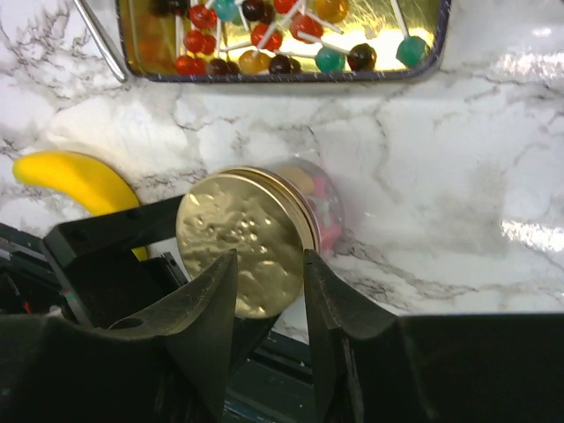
Input: Pixel (x=424, y=104) or pixel (x=48, y=57), which one's closer?
Output: pixel (x=424, y=104)
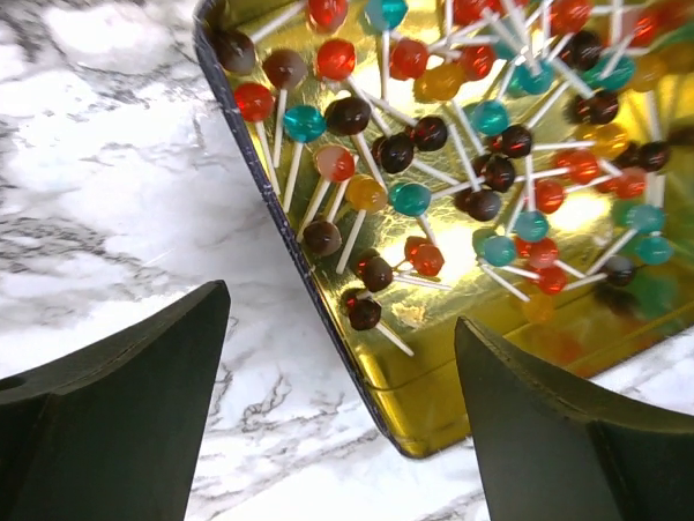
Input: Pixel (x=386, y=430) or pixel (x=478, y=344), which one's closer?
Output: pixel (x=478, y=344)
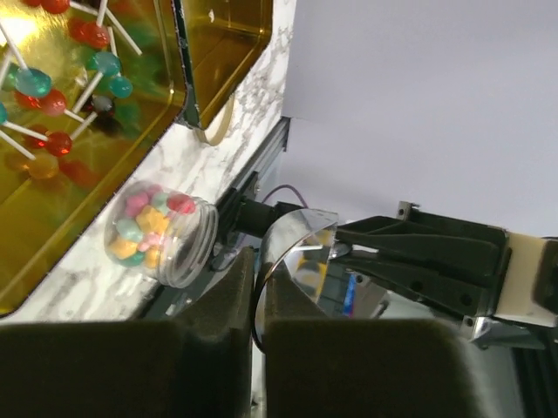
Input: Pixel (x=168, y=168) or pixel (x=108, y=40), which one's closer?
Output: pixel (x=108, y=40)
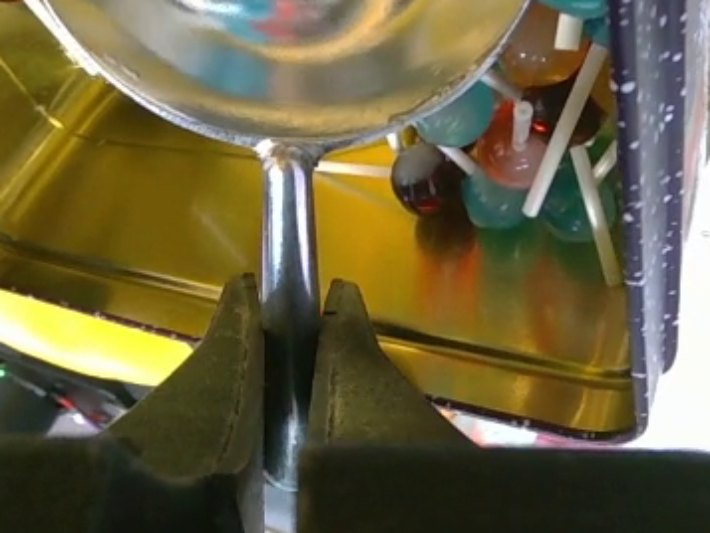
Input: Pixel (x=673, y=482) or pixel (x=547, y=235), which one's closer?
Output: pixel (x=673, y=482)
